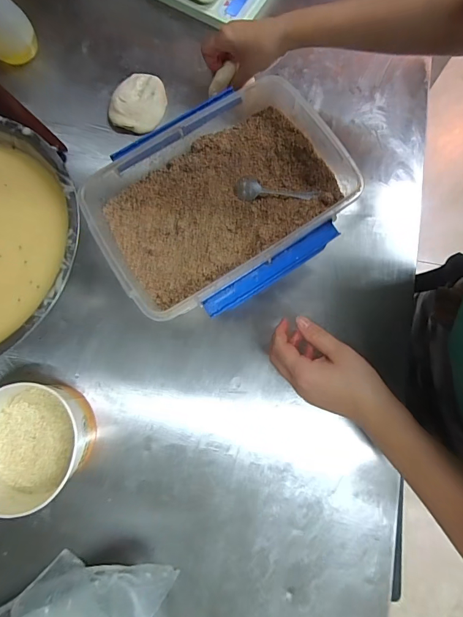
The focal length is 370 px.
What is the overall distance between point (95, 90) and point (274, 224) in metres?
0.385

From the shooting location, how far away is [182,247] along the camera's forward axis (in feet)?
1.507

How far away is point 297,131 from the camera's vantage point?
46.1 cm

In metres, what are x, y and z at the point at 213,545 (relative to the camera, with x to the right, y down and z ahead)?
(-0.018, 0.273, 0.479)

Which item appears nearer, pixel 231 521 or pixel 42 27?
pixel 231 521

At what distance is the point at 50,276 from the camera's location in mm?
462

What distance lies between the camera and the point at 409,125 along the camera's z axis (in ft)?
1.662

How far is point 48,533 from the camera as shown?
0.502 m

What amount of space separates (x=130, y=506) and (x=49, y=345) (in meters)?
0.228

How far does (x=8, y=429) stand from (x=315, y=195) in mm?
470

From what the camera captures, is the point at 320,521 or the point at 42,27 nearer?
the point at 320,521

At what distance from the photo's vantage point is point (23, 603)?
40.8 cm

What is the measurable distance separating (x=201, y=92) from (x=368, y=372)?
52.2 cm

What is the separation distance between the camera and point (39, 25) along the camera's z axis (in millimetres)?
555

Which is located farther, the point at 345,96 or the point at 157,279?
the point at 345,96

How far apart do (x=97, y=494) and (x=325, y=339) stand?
1.135 feet

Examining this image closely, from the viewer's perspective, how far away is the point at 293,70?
522 mm

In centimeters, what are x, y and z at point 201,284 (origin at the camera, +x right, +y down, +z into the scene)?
(-3.4, -3.5, 44.6)

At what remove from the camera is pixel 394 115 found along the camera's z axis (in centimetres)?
50.7

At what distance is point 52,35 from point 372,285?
64.4 centimetres

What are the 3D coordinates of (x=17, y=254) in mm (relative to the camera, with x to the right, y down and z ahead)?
(-264, -74, 467)
